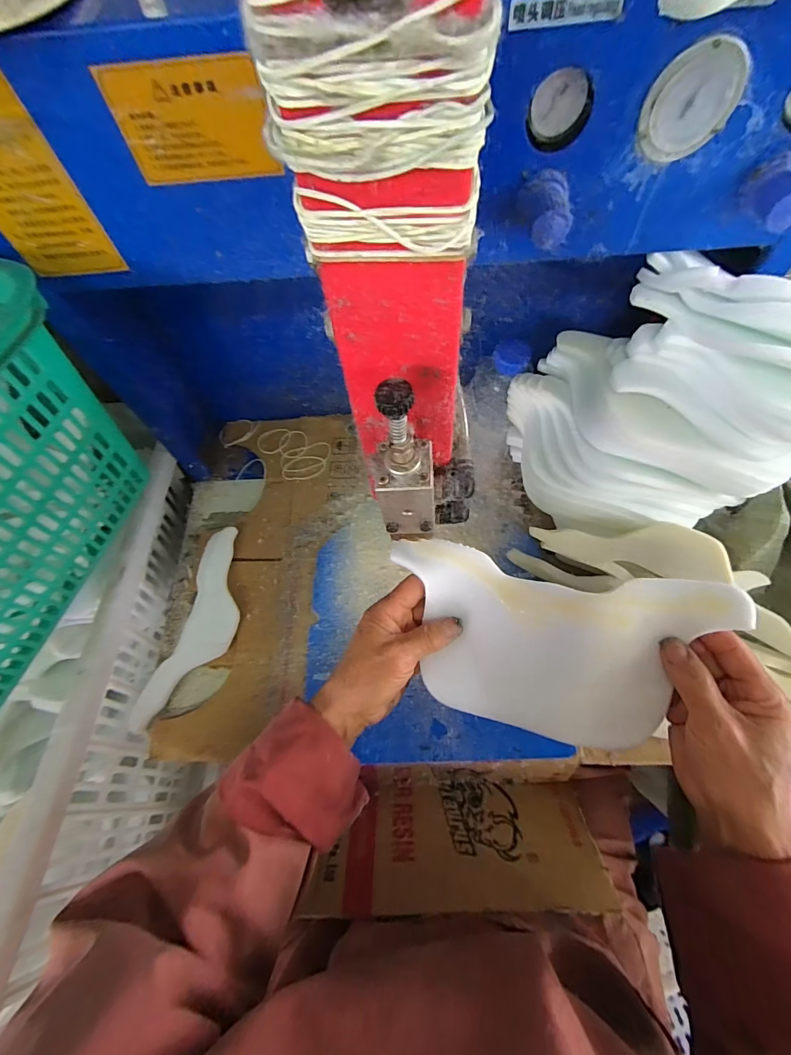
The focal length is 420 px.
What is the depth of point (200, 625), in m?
0.512
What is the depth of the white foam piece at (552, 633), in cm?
33.2
